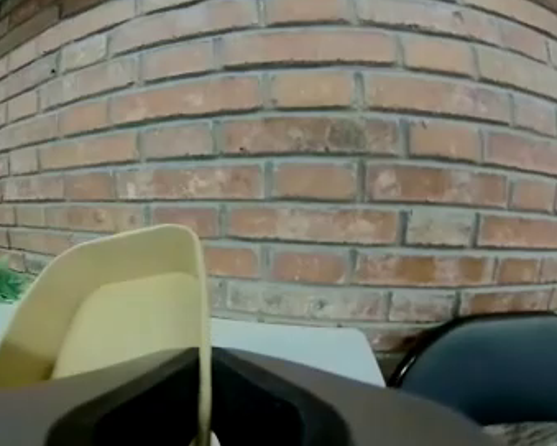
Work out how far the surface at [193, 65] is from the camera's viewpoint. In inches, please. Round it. 11
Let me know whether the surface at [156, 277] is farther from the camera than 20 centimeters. no
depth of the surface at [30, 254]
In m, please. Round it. 0.36
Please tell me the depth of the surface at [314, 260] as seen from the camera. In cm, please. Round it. 35
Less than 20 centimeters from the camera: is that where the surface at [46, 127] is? no
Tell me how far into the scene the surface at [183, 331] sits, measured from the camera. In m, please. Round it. 0.13
